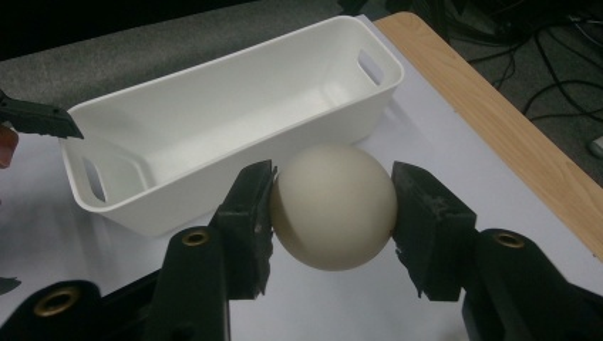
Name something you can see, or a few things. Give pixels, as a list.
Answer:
- cream ball [332, 208]

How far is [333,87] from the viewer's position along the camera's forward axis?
37.8cm

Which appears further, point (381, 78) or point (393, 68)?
point (381, 78)

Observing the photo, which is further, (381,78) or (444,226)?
(381,78)

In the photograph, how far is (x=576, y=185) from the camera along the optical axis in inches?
14.33

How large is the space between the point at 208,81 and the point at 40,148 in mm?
208

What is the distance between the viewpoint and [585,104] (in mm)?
1268

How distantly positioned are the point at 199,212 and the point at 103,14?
1.161 metres

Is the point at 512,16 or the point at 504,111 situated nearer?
the point at 504,111

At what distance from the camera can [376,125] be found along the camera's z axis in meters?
0.364

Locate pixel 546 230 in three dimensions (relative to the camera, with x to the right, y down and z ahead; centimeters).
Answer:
(25.3, 6.3, 31.6)

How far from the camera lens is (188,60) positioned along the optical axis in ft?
4.342

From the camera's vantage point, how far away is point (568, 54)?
1.398m

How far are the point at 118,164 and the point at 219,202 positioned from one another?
0.102 m

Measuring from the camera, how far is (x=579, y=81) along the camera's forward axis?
1.324 metres

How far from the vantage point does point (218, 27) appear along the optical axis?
4.637 ft

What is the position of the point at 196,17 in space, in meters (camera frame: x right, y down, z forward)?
(-0.485, -0.710, 1.433)

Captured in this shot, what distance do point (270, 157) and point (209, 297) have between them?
0.219m
